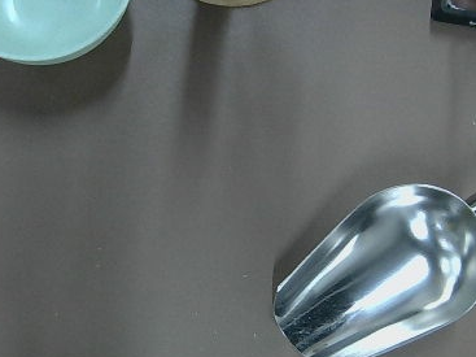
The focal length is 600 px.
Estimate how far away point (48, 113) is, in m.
0.437
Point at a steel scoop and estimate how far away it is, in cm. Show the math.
Location: (401, 269)
Opposite edges: (417, 184), (472, 305)
Span in pixels = √((472 − 417)² + (305 − 184)²) = 133 px
Real span ≈ 8.6 cm
Distance = focal length × real span / span in pixels = 600 × 8.6 / 133 = 38.8 cm
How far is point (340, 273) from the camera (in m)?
0.404
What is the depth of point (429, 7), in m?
0.453
